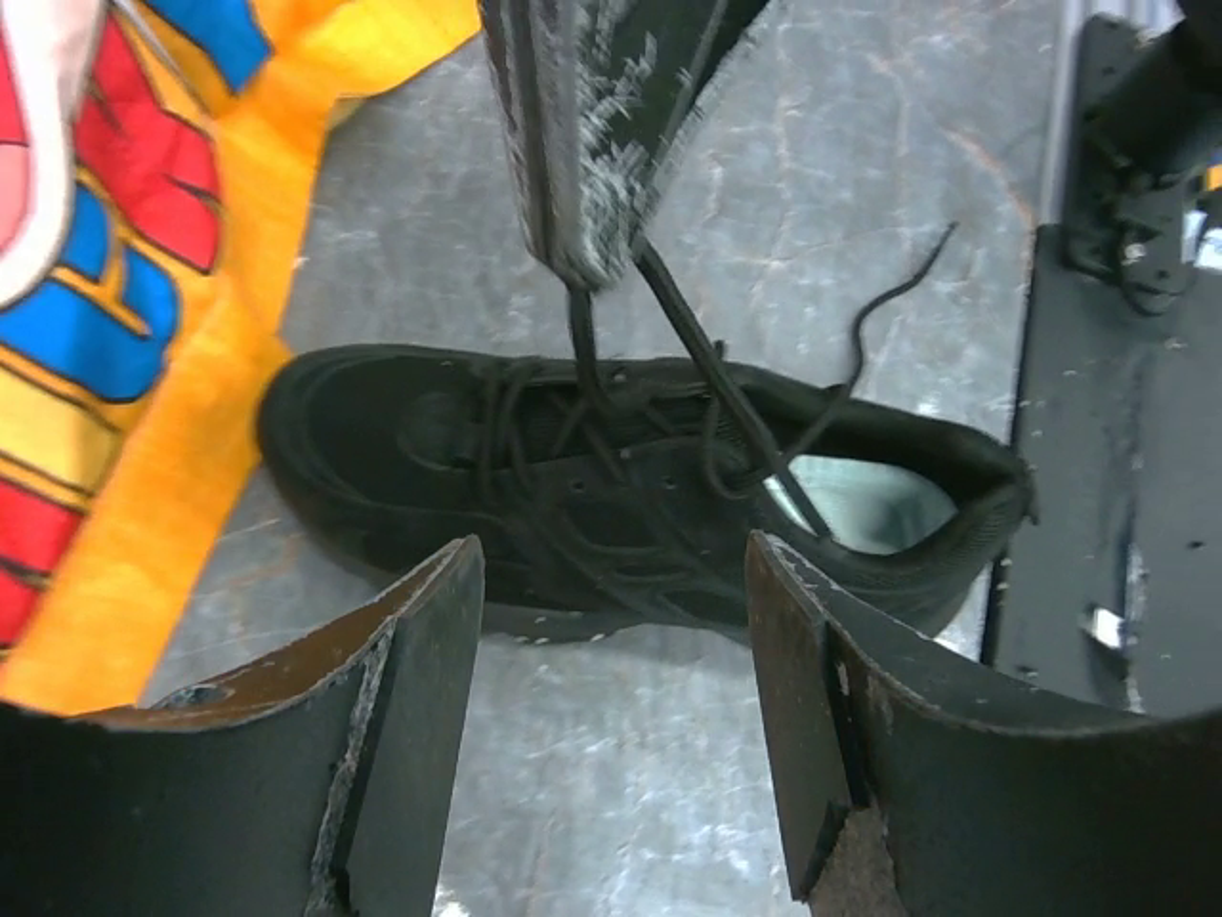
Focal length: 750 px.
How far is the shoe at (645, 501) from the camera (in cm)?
24.8
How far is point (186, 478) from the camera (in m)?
0.292
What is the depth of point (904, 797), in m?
0.066
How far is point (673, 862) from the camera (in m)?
0.288
